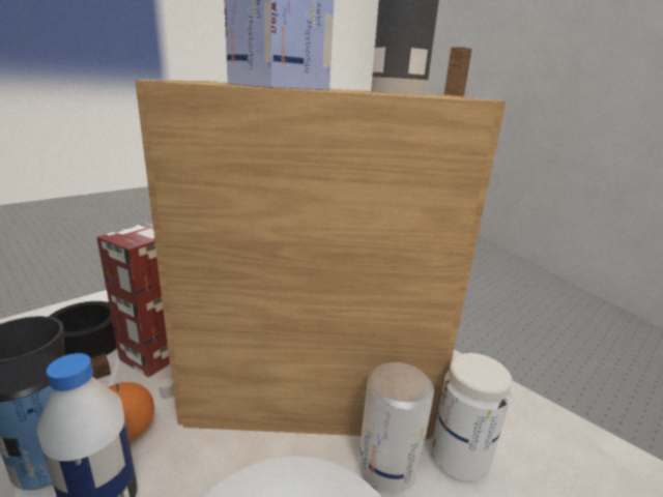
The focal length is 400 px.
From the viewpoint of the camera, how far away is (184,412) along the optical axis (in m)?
0.472

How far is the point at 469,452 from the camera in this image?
41.4 centimetres

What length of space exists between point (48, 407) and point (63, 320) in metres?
0.347

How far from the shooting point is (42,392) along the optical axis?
0.370 m

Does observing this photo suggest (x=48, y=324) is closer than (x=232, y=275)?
No

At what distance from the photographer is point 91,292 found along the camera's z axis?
2.457m

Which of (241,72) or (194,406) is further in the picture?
(194,406)

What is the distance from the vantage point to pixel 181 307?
16.39 inches

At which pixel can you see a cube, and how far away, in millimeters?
(101,367), 544 millimeters

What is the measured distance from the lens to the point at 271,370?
0.447m

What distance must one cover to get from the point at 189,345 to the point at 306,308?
0.451ft

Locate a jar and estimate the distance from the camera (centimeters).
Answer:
(470, 415), 39.8 centimeters

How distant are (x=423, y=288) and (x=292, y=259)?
0.136 m

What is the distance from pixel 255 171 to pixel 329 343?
19.9 cm

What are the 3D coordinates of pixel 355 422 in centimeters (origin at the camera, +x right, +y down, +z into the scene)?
(2.9, 20.9, 47.6)

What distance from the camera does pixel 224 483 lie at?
39.9cm

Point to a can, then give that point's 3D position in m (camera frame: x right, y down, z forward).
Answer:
(395, 426), at (0.061, 0.169, 0.380)

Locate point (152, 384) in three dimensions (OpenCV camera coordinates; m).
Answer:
(-0.244, 0.186, 0.545)

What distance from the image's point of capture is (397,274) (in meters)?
0.400

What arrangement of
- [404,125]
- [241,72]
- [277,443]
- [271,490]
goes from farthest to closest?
[277,443]
[271,490]
[241,72]
[404,125]

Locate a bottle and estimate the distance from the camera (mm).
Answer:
(85, 434), 319 mm
